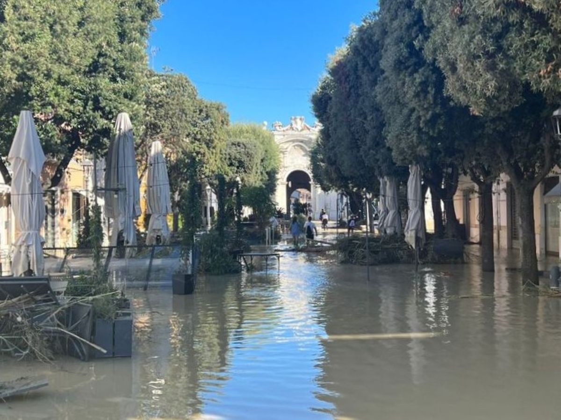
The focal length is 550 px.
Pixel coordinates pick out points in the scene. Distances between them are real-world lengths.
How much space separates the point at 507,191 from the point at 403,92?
1356 centimetres

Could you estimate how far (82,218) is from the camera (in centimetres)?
2697

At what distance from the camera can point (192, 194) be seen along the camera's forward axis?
13.1 m

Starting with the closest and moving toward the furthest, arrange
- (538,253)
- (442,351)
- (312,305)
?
(442,351) < (312,305) < (538,253)

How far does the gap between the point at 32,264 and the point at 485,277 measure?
10.6m

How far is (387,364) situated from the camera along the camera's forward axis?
20.5 feet

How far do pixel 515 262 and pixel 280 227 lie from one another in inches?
948

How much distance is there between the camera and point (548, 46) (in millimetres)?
7844

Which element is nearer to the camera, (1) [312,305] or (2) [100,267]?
(2) [100,267]

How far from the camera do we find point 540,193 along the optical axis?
2036 cm

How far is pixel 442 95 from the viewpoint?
11.1 metres

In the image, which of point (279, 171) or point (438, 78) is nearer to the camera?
point (438, 78)

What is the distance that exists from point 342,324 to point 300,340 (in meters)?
1.26

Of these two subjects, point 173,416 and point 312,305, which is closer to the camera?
point 173,416

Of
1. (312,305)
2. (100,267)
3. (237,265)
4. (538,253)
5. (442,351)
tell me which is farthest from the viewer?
(538,253)

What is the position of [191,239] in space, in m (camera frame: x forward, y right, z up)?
(12.56, -2.04, -0.69)

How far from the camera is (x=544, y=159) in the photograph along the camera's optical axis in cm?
1146

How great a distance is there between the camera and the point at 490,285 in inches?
496

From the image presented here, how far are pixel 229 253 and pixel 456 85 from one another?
9.10m

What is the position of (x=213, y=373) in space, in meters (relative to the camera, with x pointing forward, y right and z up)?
(6.03, -0.74, -1.81)

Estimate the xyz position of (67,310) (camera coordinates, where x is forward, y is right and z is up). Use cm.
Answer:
(654, -255, -121)

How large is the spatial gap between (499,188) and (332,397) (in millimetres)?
21141

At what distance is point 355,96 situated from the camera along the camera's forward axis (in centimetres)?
1969
